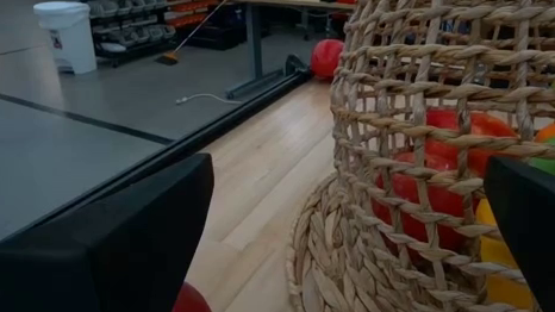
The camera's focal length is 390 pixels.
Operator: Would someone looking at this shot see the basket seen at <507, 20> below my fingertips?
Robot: No.
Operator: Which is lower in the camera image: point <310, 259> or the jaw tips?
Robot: In the camera image, point <310, 259> appears lower than the jaw tips.
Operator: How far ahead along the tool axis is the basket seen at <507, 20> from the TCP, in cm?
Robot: Looks like 8.5 centimetres.
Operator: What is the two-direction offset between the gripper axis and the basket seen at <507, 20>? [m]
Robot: Move 0.076 metres right and 0.032 metres up.
